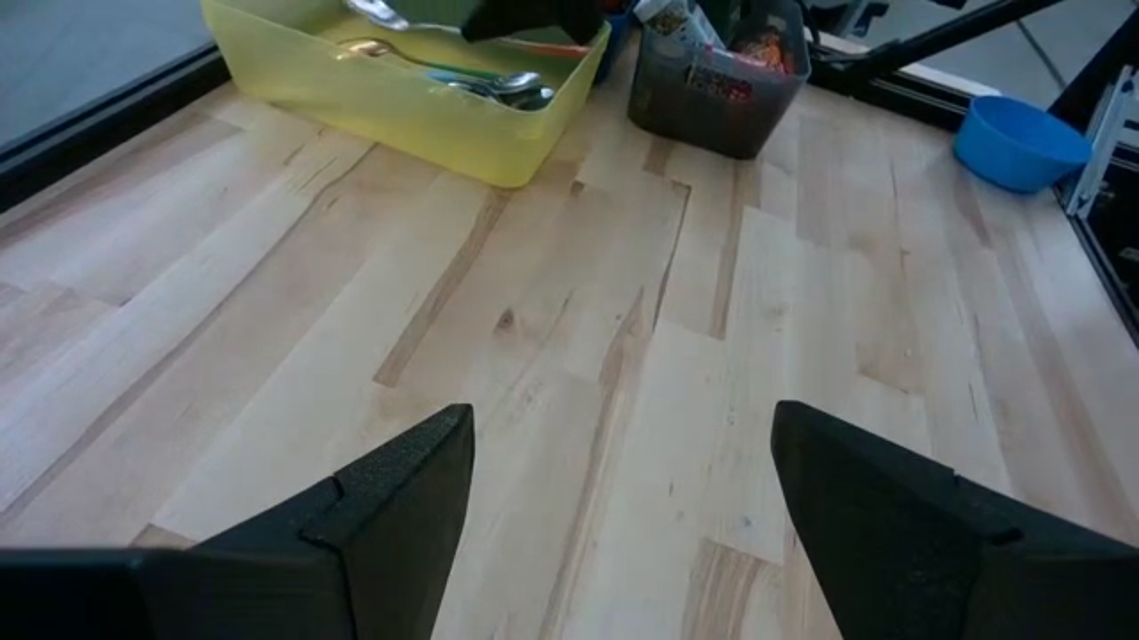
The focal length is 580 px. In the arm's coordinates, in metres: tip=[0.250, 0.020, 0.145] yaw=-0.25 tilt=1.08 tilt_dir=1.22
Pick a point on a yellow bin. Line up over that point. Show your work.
Yellow bin: pixel (374, 96)
Spot straight below the gripper: (524, 635)
Offset right in the picture: about -0.126 m
Offset up in the picture: about 0.312 m
Picture right, in the arm's axes = (cos(yaw), sin(yaw)) = (cos(-0.25), sin(-0.25)) = (0.969, -0.247)
Picture up, in the arm's axes = (-sin(yaw), cos(yaw)) = (0.247, 0.969)
Move = offset right * picture right + offset up * picture up = -0.126 * (0.969, -0.247) + 0.312 * (0.247, 0.969) = (-0.045, 0.333) m
New position = tip + move = (0.250, 0.020) + (-0.045, 0.333) = (0.205, 0.353) m
Length of the move = sqrt((-0.045)^2 + 0.333^2) = 0.336 m
Lined up already (within 0.02 m)? 0.336 >= 0.02, so no
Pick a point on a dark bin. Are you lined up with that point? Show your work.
Dark bin: pixel (709, 100)
Spot straight below the gripper: (524, 635)
Offset right in the picture: about 0.122 m
Offset up in the picture: about 0.391 m
Picture right, in the arm's axes = (cos(yaw), sin(yaw)) = (cos(-0.25), sin(-0.25)) = (0.969, -0.247)
Picture up, in the arm's axes = (-sin(yaw), cos(yaw)) = (0.247, 0.969)
Move = offset right * picture right + offset up * picture up = 0.122 * (0.969, -0.247) + 0.391 * (0.247, 0.969) = (0.215, 0.349) m
New position = tip + move = (0.250, 0.020) + (0.215, 0.349) = (0.465, 0.369) m
Length of the move = sqrt(0.215^2 + 0.349^2) = 0.410 m
Lined up (within 0.02 m)? 0.410 >= 0.02, so no
